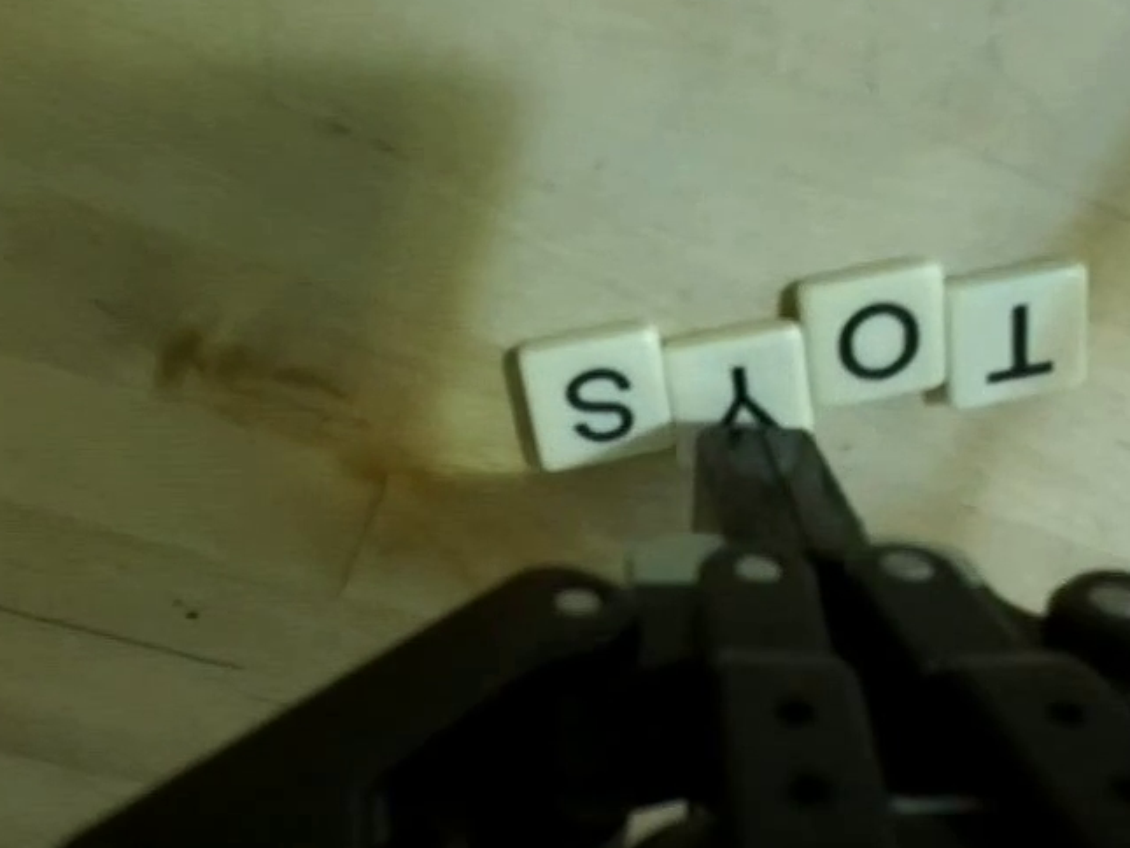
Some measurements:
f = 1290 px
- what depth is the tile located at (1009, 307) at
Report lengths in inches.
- Its depth is about 6.7 inches.
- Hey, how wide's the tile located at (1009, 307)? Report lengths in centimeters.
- Approximately 1.9 centimeters.
